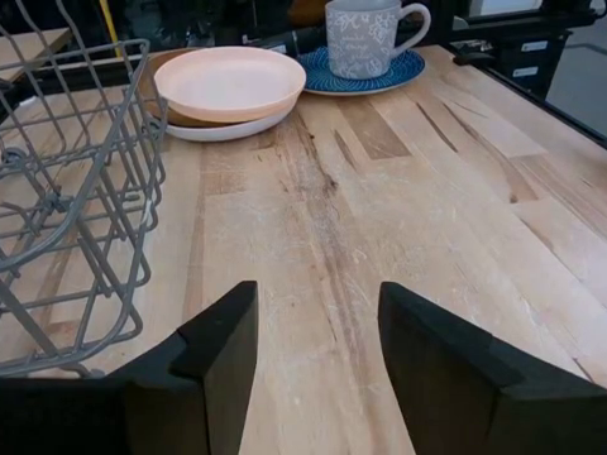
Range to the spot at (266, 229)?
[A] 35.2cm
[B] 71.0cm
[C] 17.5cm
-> A
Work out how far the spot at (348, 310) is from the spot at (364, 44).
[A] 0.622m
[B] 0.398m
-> B
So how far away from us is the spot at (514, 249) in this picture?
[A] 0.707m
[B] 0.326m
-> B
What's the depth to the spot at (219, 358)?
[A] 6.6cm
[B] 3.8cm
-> A
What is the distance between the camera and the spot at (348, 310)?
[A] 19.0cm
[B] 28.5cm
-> B
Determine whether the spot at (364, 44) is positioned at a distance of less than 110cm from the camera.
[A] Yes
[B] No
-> A
